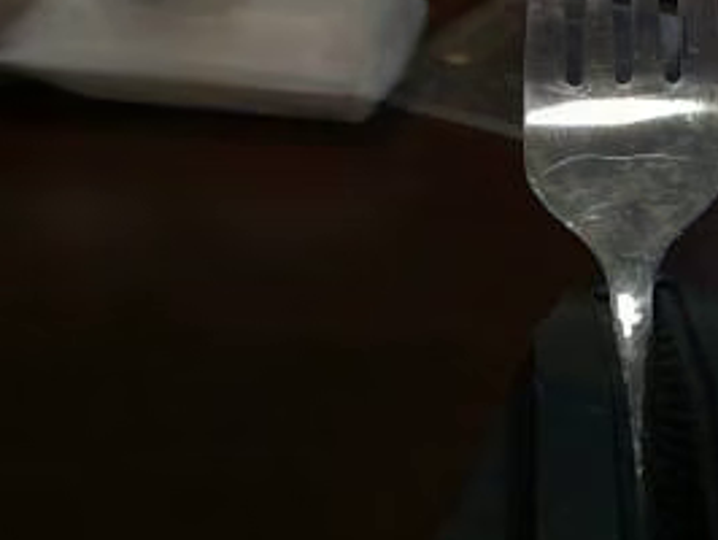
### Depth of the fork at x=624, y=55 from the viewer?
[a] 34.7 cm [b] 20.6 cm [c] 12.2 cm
[c]

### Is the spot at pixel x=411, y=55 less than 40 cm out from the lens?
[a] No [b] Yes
[a]

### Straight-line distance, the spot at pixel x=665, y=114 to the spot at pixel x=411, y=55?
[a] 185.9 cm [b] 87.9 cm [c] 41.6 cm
[c]

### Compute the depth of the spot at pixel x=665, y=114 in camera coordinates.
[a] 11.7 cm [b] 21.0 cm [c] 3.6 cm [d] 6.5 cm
[a]

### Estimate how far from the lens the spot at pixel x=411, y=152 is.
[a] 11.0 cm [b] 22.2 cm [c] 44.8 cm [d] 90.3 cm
[c]

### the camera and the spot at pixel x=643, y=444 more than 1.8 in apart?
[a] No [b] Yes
[b]

